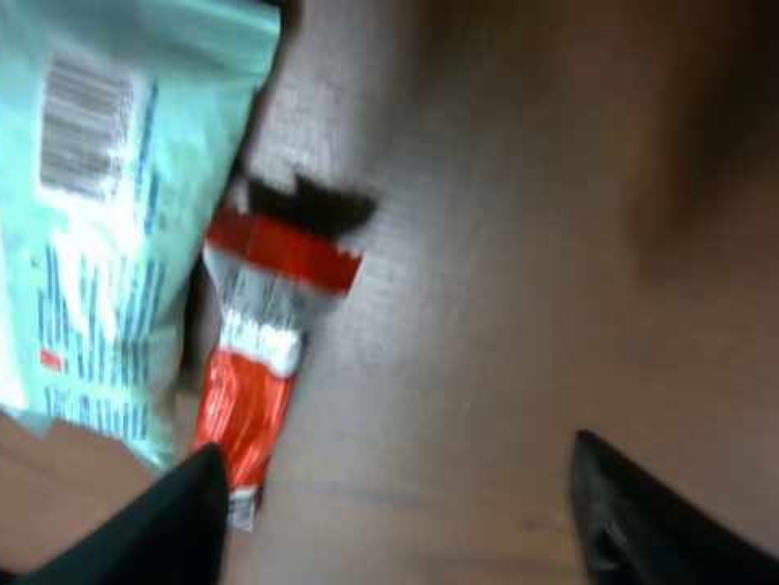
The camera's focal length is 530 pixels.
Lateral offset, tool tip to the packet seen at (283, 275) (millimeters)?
Looks like 22 millimeters to the left.
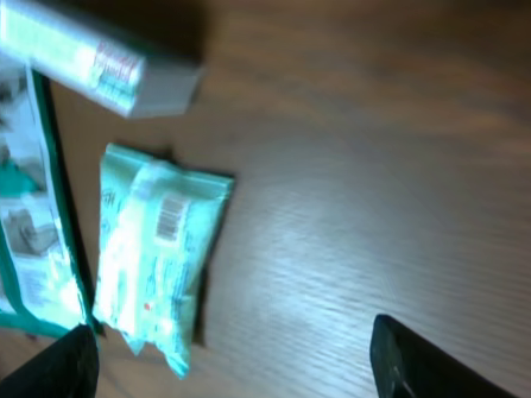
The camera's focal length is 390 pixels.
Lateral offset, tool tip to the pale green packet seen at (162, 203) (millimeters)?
Looks like 37 millimeters to the left.
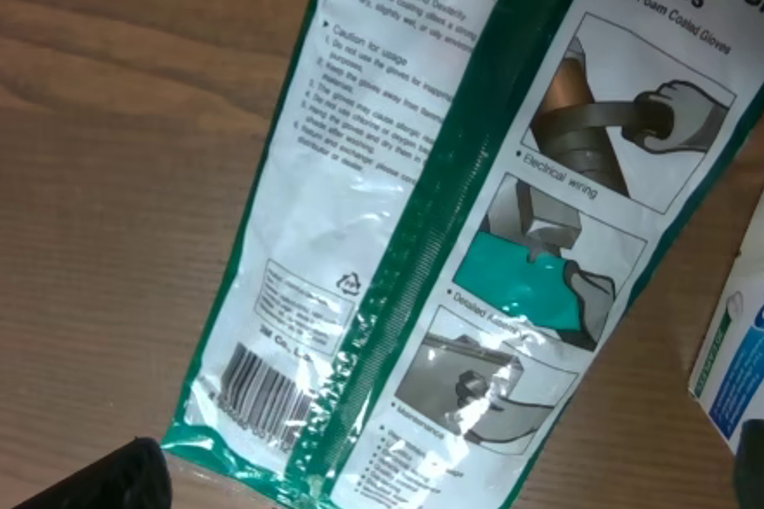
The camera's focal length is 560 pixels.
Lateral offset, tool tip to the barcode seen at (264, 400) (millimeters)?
Looks like 66 millimeters to the left.
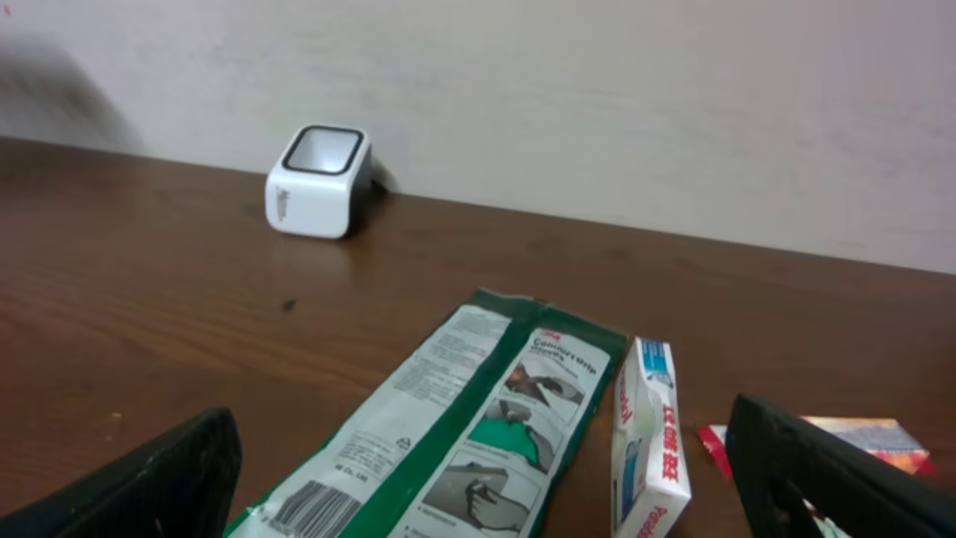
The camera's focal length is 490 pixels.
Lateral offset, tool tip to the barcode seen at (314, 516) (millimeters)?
Looks like 79 millimeters to the left.
